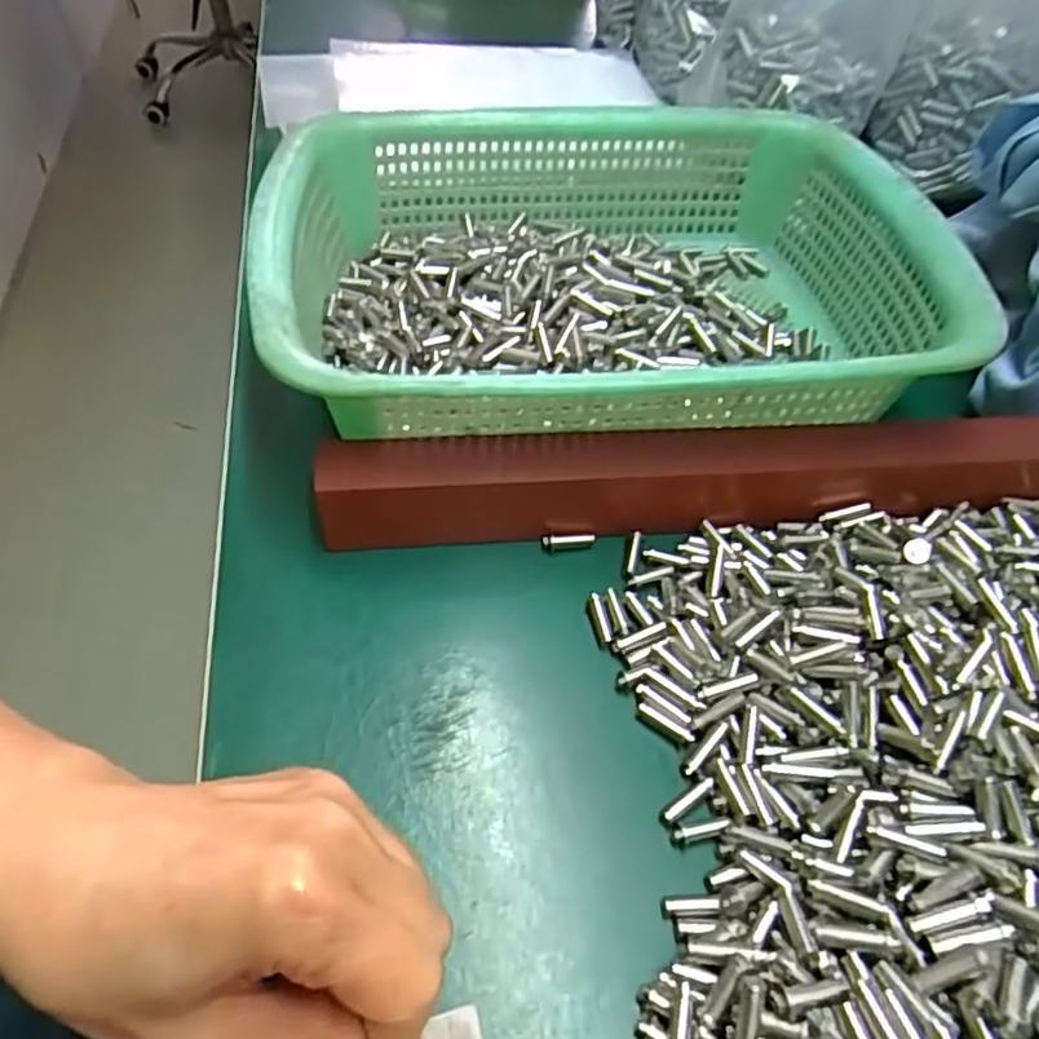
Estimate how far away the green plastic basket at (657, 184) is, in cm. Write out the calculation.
Endpoints: (247, 307), (991, 283)
Real span ~ 35.5 cm
Span in the image = sqrt((991 - 247)**2 + (307 - 283)**2) = 744 px
Focal length ~ 740 px
Distance from the camera = focal length * real span / span in the image = 740 * 35.5 / 744 = 35.3 cm
